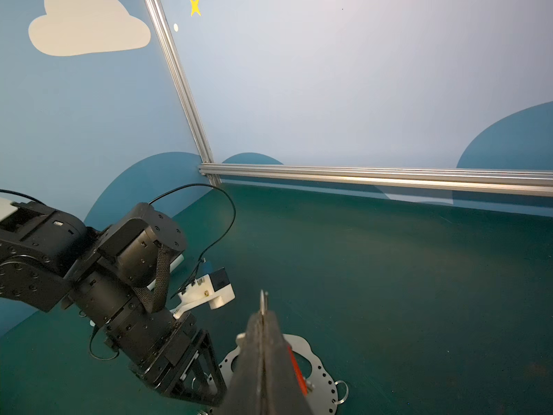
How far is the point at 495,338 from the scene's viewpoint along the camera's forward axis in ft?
1.012

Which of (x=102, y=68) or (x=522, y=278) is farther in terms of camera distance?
(x=102, y=68)

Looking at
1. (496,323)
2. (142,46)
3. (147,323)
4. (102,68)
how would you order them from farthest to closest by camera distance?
(142,46) > (102,68) > (496,323) > (147,323)

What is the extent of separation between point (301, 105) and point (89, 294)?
555 millimetres

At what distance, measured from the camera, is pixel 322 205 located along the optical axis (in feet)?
2.078

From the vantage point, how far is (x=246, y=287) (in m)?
0.460

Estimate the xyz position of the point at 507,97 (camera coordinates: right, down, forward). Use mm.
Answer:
(372, -168, 391)

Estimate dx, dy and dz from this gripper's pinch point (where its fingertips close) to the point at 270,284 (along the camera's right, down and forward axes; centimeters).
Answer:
(-0.5, 9.1, 35.3)

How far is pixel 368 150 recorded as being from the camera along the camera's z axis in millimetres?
561

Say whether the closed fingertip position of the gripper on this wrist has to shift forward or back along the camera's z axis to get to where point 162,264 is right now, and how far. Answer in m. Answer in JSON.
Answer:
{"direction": "forward", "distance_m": 0.131}

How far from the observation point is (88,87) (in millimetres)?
589

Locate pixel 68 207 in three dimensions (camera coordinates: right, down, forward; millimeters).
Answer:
(-573, 0, 601)

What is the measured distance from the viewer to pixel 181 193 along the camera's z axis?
0.848 m

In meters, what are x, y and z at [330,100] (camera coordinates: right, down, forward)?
(0.126, -0.239, 0.548)

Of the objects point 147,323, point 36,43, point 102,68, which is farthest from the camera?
point 102,68

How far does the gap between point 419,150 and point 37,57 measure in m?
0.912

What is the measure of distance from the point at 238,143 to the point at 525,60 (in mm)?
664

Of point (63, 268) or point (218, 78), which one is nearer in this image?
point (63, 268)

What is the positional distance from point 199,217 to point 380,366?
23.67 inches

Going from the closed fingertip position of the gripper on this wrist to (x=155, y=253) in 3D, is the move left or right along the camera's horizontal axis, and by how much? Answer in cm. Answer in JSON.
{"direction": "left", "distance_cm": 11.2}

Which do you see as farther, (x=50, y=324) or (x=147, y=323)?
(x=50, y=324)

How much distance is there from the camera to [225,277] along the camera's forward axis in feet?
1.087

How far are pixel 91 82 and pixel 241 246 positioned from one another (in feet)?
1.967

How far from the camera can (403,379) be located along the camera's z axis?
0.962 ft

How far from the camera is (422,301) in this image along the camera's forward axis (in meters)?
0.365

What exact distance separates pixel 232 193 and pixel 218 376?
2.022 ft

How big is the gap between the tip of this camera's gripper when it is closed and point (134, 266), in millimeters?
180
